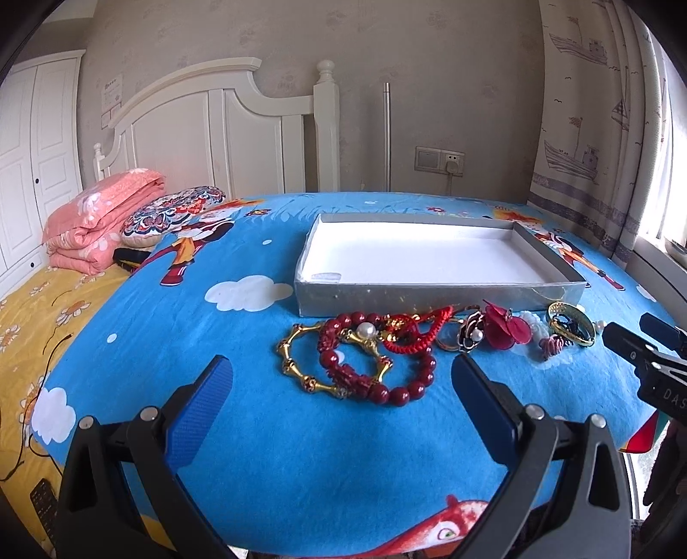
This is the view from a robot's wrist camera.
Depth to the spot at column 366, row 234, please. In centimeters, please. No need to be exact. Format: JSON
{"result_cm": 34}

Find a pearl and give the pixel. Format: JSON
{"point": [366, 330]}

